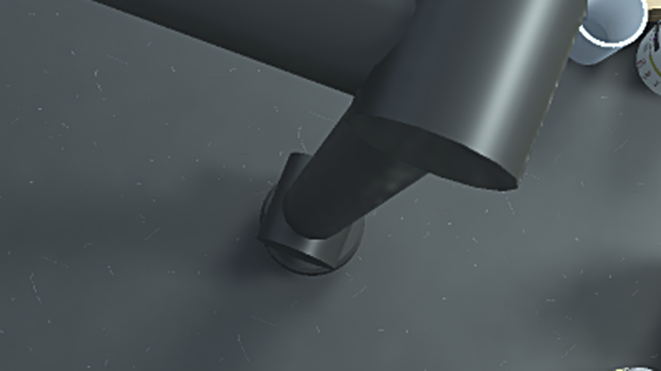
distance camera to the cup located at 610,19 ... 117 cm
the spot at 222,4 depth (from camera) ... 49 cm
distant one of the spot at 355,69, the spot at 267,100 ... The spot at 267,100
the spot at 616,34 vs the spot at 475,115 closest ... The spot at 475,115
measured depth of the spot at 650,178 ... 117 cm
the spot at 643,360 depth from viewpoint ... 114 cm
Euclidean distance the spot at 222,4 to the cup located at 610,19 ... 75 cm
